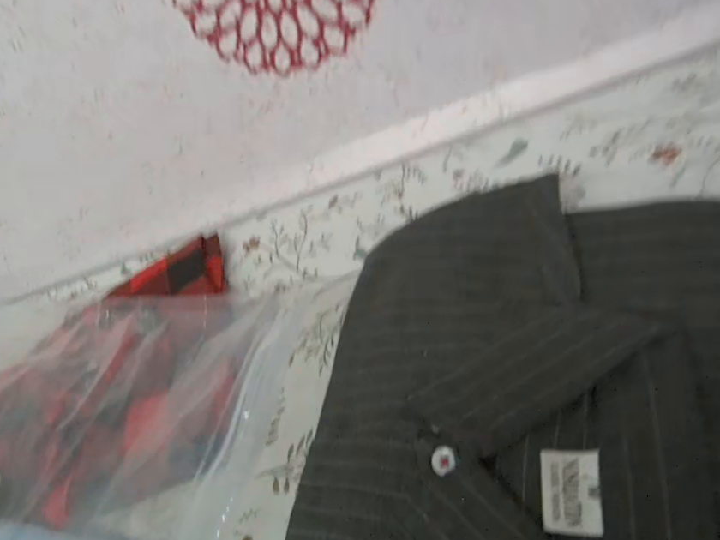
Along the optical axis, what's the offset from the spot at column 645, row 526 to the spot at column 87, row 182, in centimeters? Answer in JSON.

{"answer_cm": 33.1}

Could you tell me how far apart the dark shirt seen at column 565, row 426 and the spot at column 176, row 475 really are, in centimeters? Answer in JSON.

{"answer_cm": 24.1}

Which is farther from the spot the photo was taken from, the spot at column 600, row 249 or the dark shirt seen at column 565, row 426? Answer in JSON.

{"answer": "spot at column 600, row 249"}

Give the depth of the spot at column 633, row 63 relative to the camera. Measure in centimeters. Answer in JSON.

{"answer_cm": 45.3}

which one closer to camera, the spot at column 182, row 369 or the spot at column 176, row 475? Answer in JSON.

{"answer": "spot at column 176, row 475"}

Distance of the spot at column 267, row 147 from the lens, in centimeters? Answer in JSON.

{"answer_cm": 53.4}

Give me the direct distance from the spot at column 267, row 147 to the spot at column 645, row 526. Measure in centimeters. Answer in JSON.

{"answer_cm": 40.9}

